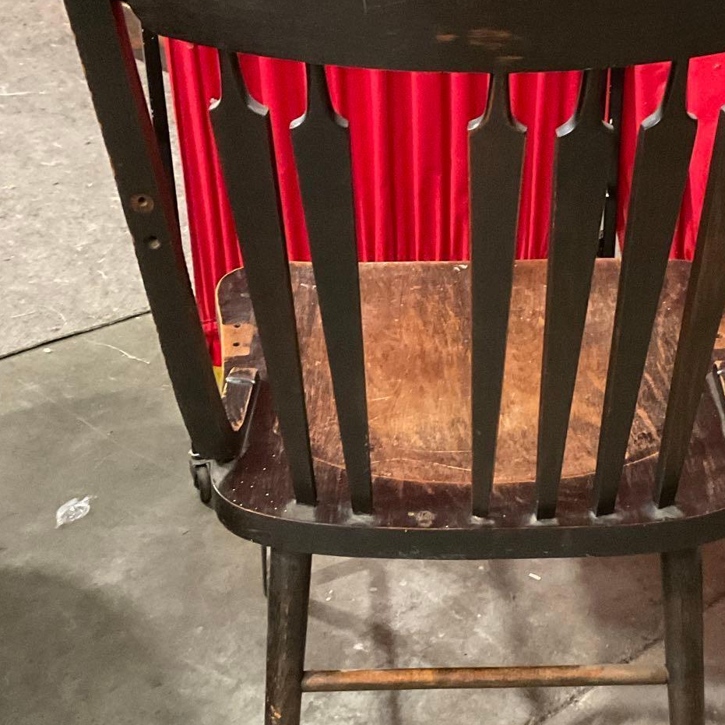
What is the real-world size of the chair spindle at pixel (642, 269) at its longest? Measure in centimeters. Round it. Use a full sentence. End to end, the chair spindle at pixel (642, 269) spans about 27 cm.
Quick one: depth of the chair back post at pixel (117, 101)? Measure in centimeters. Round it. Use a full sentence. The camera is separated from the chair back post at pixel (117, 101) by 98 cm.
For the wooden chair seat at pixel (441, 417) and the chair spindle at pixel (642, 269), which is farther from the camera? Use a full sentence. For the wooden chair seat at pixel (441, 417) versus the chair spindle at pixel (642, 269), the deeper object is the wooden chair seat.
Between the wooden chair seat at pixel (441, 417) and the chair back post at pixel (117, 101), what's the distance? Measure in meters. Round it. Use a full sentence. The direct distance between the wooden chair seat at pixel (441, 417) and the chair back post at pixel (117, 101) works out to 0.39 m.
